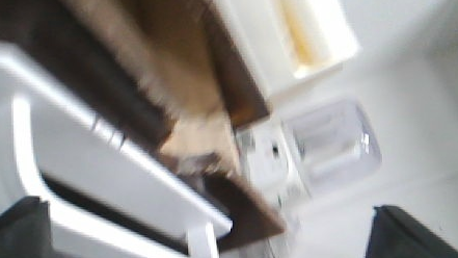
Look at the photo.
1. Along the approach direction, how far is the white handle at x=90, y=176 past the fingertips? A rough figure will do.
8 cm.
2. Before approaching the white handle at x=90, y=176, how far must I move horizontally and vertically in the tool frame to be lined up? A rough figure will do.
5 cm left, then 3 cm down.
